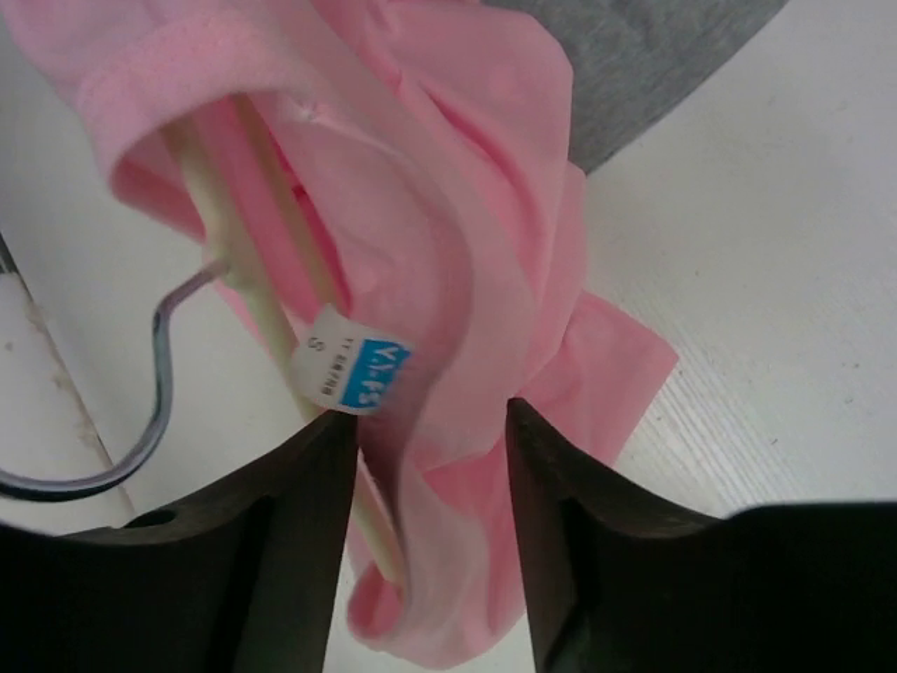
Question: Robot, how far forward along the approach axis is the grey garment located at 639,55 from your fingertips, in m?
Answer: 0.257

Question: The distance from the gripper fingertips to the blue label is what, in m?
Answer: 0.022

Question: In order to align with the grey garment located at 639,55, should the arm translate left or right?
Answer: right

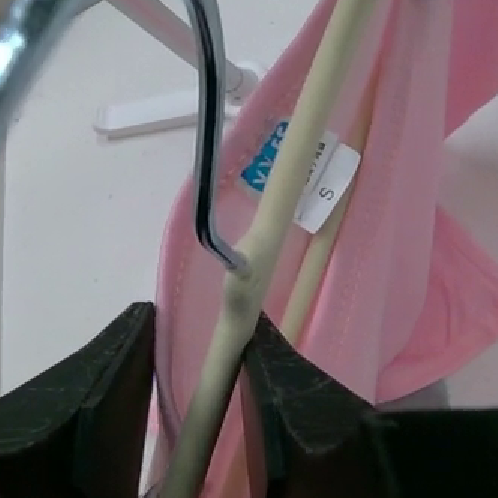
Question: Robot, how far forward along the approach axis is the blue label from your fingertips, in m?
Answer: 0.032

Question: In order to align with the blue label, should the arm translate left or right?
Answer: right

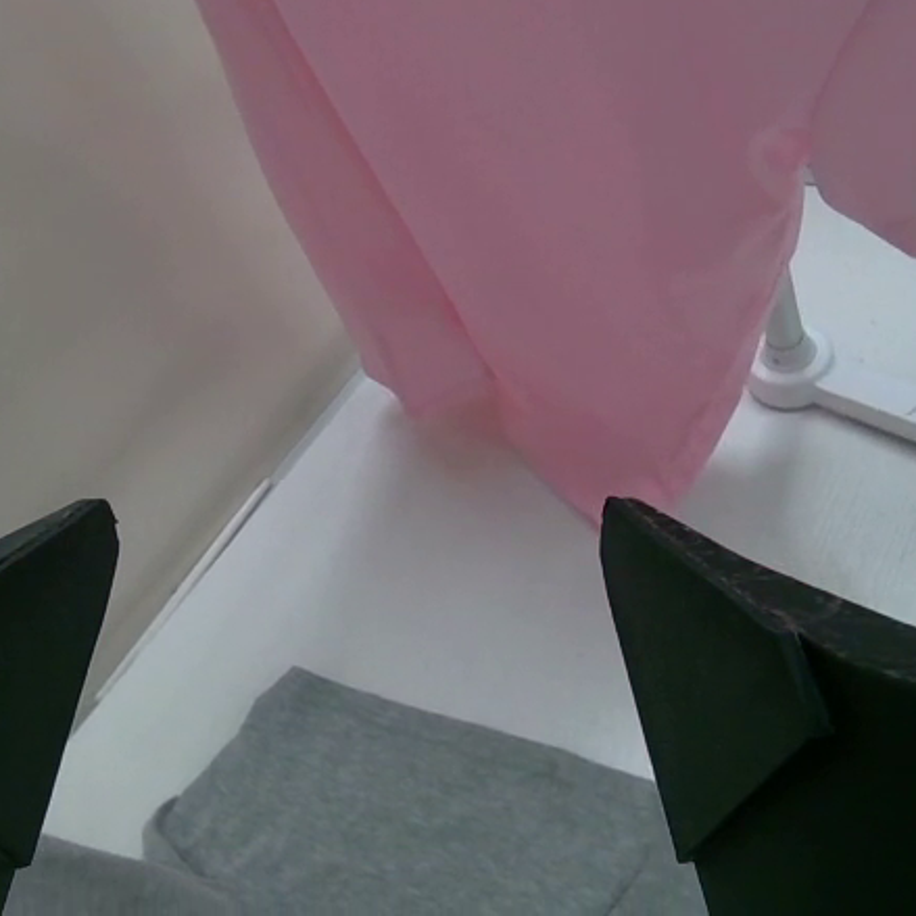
Question: Robot, how far forward along the approach axis is the grey garment located at 351,802 from your fingertips, in m?
Answer: 0.061

Question: In order to align with the grey garment located at 351,802, should the arm translate left or right?
Answer: left

